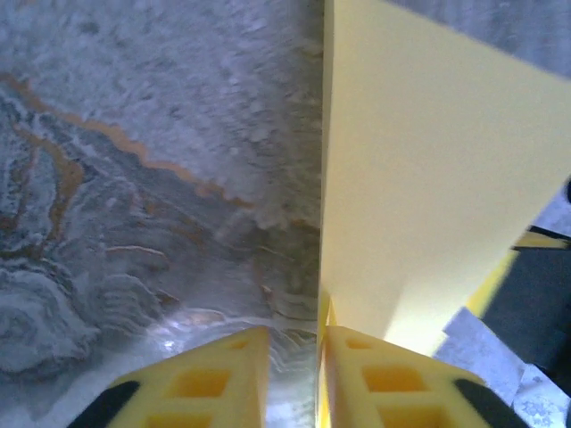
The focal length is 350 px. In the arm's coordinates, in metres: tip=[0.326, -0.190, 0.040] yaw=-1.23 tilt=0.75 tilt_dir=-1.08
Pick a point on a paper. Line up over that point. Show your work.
Paper: at (427, 178)
Going straight down, the gripper lands at: (238, 304)
Gap right in the image ≈ 0.088 m
Gap up in the image ≈ 0.028 m
Image right, in the arm's axes = (cos(yaw), sin(yaw)) = (cos(-1.23), sin(-1.23)) = (0.334, -0.942)
Image up, in the arm's axes = (-sin(yaw), cos(yaw)) = (0.942, 0.334)
Move = gap right · image right + gap up · image up = 0.088 · (0.334, -0.942) + 0.028 · (0.942, 0.334) = (0.056, -0.074) m
New position = tip + move = (0.326, -0.190) + (0.056, -0.074) = (0.382, -0.264) m
Distance to move = √(0.056² + (-0.074)²) = 0.093 m
Lined up before the move (within 0.02 m)? 0.093 ≥ 0.02, so no
